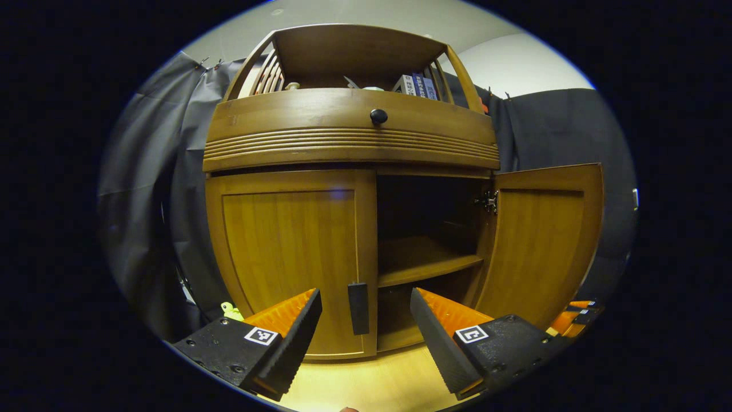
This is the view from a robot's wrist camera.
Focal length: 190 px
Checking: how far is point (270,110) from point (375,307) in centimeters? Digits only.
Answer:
41.1
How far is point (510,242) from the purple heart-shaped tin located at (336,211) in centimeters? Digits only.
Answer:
not in the image
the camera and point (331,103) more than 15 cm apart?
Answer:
yes
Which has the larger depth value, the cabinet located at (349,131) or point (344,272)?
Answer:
point (344,272)
